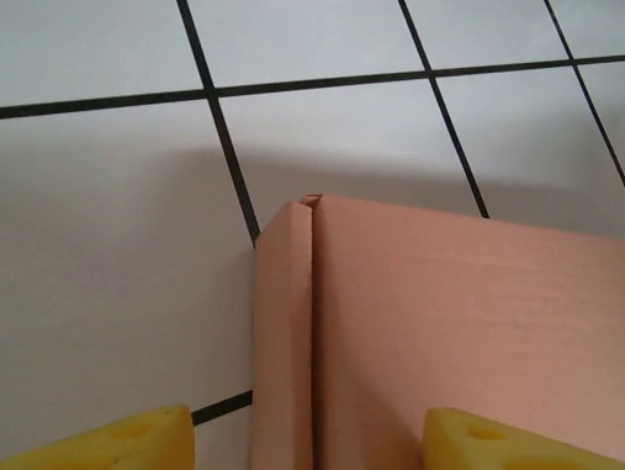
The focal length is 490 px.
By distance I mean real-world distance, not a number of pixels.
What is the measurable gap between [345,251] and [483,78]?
15.2cm

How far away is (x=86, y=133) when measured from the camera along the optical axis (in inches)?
5.80

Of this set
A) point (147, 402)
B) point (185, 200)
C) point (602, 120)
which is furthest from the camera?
point (602, 120)

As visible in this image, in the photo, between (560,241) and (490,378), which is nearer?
(490,378)

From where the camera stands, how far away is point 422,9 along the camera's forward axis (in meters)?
0.225

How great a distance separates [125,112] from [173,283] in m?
0.057

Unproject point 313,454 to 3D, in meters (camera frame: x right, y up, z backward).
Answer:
(0.000, -0.048, -0.105)

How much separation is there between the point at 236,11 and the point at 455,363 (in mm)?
146

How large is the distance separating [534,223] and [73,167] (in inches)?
7.22

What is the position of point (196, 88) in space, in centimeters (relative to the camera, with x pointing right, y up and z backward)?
(-4.0, 5.0, -16.7)

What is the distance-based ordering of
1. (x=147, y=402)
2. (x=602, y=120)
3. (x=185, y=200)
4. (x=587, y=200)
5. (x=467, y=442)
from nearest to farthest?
(x=467, y=442) → (x=147, y=402) → (x=185, y=200) → (x=587, y=200) → (x=602, y=120)

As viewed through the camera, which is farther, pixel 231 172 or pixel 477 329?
pixel 231 172

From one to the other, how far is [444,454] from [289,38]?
0.159 meters

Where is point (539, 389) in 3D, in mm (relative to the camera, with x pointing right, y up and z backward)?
(56, -38, -120)

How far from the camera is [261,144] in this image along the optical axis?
17.1 centimetres

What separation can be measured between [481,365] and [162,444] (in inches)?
2.99

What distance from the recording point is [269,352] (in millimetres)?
130

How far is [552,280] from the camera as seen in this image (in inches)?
5.57

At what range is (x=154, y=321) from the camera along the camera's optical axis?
5.50 inches

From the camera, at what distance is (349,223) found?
0.122 meters

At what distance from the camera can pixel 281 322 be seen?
0.121 metres

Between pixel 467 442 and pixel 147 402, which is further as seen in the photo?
pixel 147 402

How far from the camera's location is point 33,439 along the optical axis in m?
0.119
